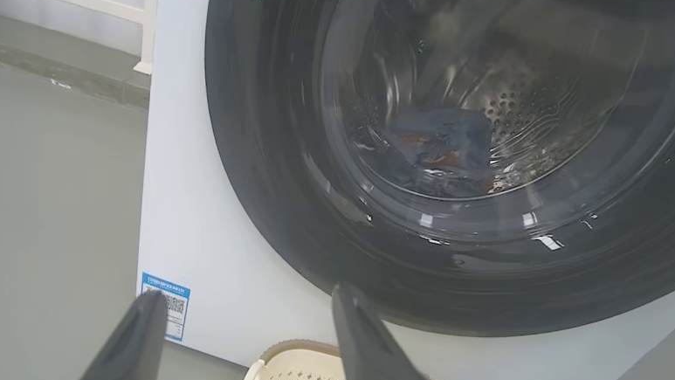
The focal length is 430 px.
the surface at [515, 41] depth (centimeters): 40.7
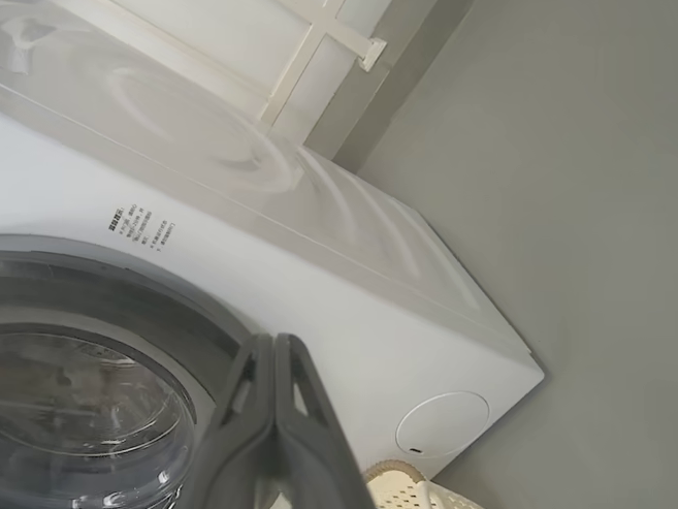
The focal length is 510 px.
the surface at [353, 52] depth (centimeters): 129.5
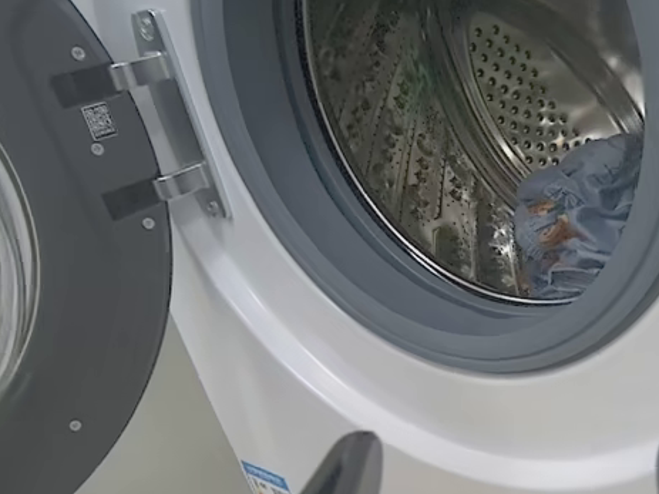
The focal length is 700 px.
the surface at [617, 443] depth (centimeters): 38.0
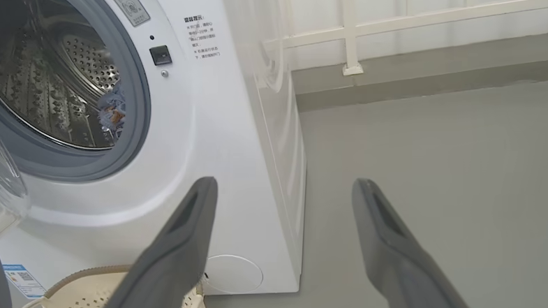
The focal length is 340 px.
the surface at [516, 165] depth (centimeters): 79.6
